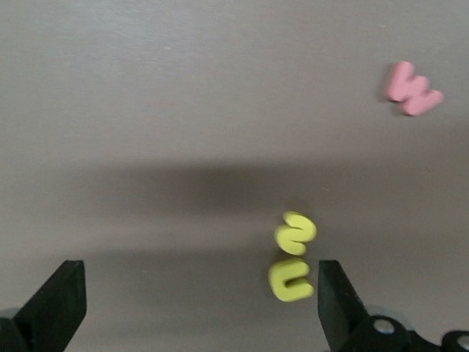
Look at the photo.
Counting only the direction the gripper points, the yellow letter at (300,231) is ahead of the jaw tips by 0.08m.
Centering the tool tip on the yellow letter at (300,231) calls for a sideways translation of 0.06m to the right.
